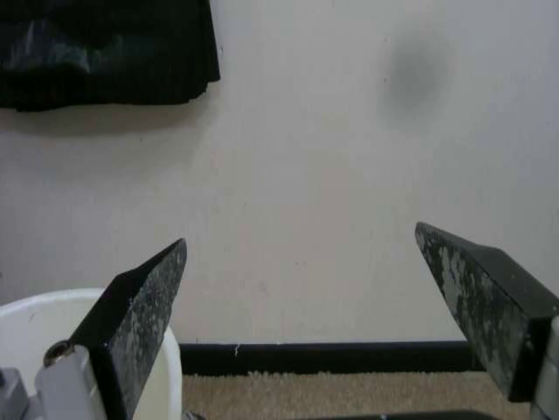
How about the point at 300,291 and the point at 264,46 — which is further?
the point at 300,291

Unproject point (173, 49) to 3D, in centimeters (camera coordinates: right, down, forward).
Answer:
(-13.4, -15.5, 35.8)

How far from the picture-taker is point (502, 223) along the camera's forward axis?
0.503 metres

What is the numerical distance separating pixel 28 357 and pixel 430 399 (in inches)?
23.58

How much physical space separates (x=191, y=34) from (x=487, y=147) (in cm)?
47.4

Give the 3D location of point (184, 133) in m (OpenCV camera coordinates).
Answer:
(-0.147, -0.092, 0.442)

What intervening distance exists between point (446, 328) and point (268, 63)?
52.2 cm

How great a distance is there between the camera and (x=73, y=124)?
1.408 ft

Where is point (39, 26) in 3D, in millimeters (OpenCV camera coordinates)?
(-289, -169, 340)

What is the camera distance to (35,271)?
0.504m

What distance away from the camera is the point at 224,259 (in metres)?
0.514

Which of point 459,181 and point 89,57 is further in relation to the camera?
point 459,181

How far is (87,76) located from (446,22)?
1.622 feet

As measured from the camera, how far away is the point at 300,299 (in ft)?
1.796

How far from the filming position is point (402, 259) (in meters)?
0.523

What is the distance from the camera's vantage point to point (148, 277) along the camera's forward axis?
0.310ft

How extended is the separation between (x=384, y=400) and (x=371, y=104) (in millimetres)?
394

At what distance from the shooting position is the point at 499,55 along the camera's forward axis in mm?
417

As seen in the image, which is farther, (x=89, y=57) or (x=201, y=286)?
(x=201, y=286)

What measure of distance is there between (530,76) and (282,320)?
511 millimetres

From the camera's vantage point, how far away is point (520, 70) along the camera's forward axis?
423 mm
